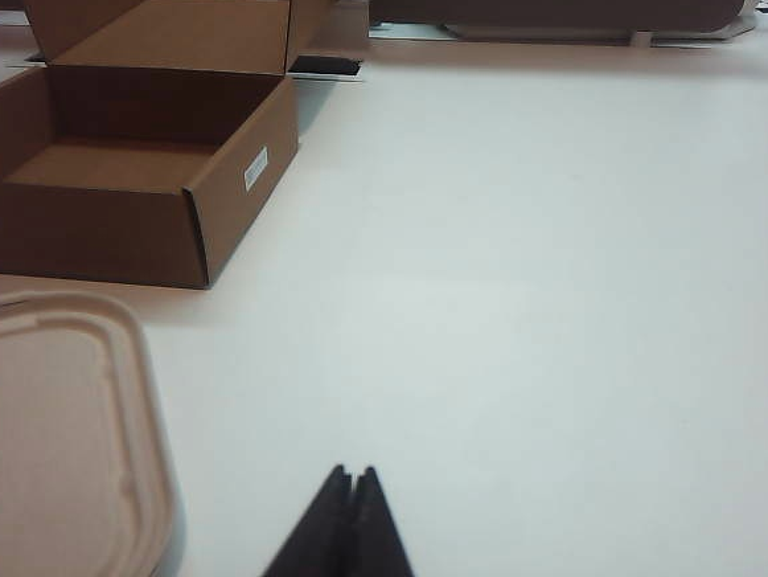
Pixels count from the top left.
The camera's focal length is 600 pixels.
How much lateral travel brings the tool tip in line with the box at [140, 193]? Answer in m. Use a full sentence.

Lining my fingers up with the box at [140, 193] takes a sideways move of 0.133 m left.

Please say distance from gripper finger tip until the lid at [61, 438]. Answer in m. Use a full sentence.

The separation between the fingertips and the lid at [61, 438] measures 0.214 m.

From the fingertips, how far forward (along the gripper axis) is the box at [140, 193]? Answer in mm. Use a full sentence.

In the gripper's forward direction, the gap from the tips to the box at [140, 193] measures 213 mm.

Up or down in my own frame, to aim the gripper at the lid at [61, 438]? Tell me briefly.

It's down.

